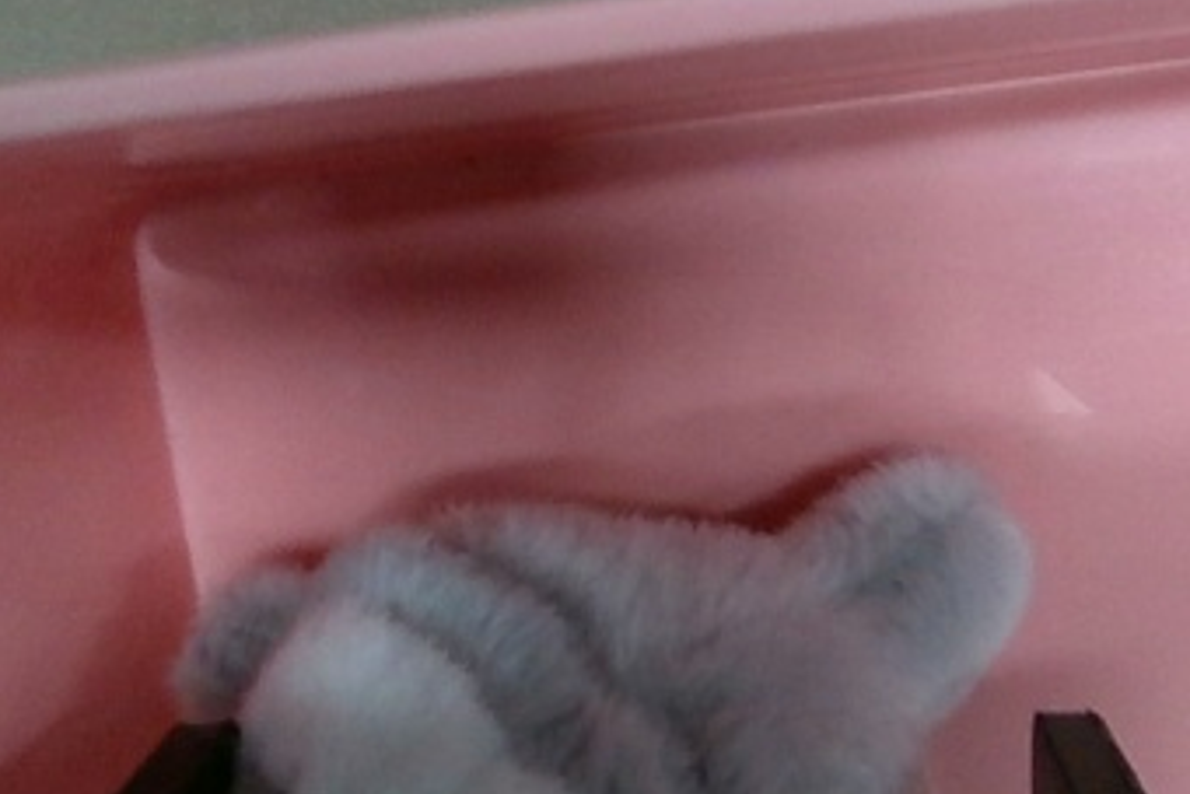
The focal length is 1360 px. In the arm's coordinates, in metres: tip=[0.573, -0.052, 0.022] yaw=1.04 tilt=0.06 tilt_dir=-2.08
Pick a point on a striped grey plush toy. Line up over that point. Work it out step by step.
Striped grey plush toy: pixel (596, 788)
Where the gripper would land: (639, 743)
Gap right in the image: about -0.002 m
Gap up in the image: about 0.002 m
Image right, in the arm's axes = (cos(yaw), sin(yaw)) = (cos(1.04), sin(1.04)) = (0.506, 0.862)
Image up, in the arm's axes = (-sin(yaw), cos(yaw)) = (-0.862, 0.506)
Move = gap right * image right + gap up * image up = -0.002 * (0.506, 0.862) + 0.002 * (-0.862, 0.506) = (-0.003, -0.001) m
New position = tip + move = (0.573, -0.052) + (-0.003, -0.001) = (0.570, -0.053) m
Length of the move = sqrt((-0.003)^2 + (-0.001)^2) = 0.003 m
Lined up already (within 0.02 m)? 0.003 < 0.02, so yes
